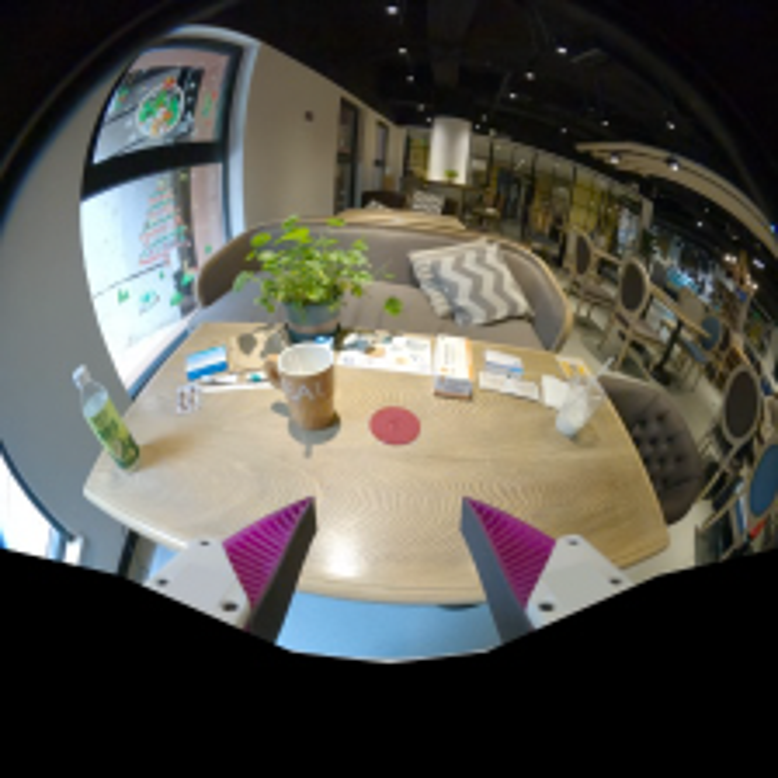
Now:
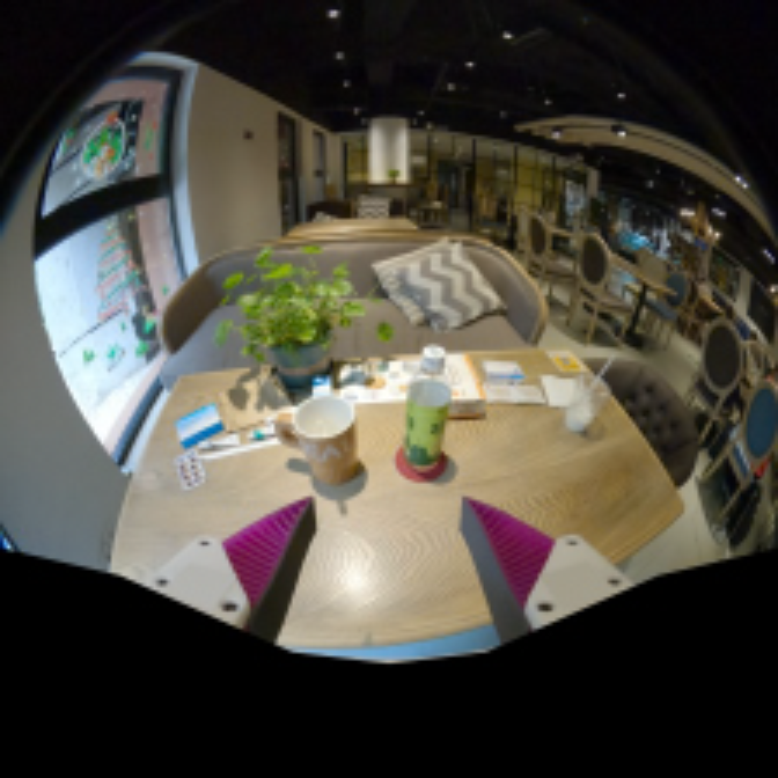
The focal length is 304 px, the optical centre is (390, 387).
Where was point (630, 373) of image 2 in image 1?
[644, 398]
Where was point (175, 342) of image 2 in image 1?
[209, 297]
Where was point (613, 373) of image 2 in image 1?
[626, 394]
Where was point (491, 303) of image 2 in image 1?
[518, 307]
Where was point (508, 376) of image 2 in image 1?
[507, 368]
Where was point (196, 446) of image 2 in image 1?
[198, 379]
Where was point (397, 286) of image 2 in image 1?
[429, 277]
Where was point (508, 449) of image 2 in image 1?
[487, 434]
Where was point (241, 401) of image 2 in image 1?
[248, 347]
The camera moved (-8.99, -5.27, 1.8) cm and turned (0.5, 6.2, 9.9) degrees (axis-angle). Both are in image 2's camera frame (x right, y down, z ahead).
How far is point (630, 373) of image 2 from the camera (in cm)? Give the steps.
In image 1: (644, 398)
Lens distortion: too large to triangulate
Depth ≈ 87.9 cm
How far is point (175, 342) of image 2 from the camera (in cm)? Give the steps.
In image 1: (209, 297)
Lens distortion: too large to triangulate
Depth ≈ 114.5 cm
